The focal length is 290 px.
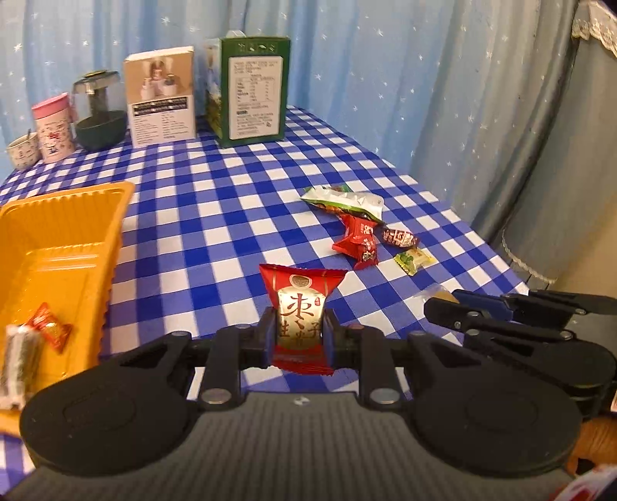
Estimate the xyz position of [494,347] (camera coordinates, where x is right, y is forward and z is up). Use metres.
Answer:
(0.095, 0.111, -0.051)

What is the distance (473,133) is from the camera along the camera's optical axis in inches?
34.21

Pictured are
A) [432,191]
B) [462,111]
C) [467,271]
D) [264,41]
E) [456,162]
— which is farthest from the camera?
[432,191]

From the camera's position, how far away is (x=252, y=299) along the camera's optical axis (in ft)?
0.872

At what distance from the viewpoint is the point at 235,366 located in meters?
0.073

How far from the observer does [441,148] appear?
0.934m

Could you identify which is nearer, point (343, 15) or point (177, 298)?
point (177, 298)

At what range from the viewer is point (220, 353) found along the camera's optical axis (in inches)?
3.14

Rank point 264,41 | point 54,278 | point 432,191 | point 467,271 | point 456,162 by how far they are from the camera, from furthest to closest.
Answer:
point 432,191 > point 456,162 > point 264,41 > point 467,271 > point 54,278

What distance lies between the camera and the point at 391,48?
69.6 cm

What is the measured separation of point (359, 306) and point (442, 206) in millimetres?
264

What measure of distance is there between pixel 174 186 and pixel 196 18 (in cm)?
48.2

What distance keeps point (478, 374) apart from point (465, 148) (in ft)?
3.617

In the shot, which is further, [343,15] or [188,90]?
[343,15]

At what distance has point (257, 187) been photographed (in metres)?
0.408

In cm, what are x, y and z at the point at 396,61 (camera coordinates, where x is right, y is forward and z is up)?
(29.8, 72.7, 56.8)

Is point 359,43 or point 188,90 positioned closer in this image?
point 188,90

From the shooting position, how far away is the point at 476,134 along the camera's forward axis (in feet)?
2.850

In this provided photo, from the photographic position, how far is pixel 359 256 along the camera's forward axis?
30.1 centimetres

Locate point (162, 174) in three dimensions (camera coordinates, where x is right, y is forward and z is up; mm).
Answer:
(-219, 413, 111)

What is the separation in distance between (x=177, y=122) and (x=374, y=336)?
1.822 ft

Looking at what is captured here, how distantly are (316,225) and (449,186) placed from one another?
90.7cm

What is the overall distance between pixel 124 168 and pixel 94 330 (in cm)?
36.8
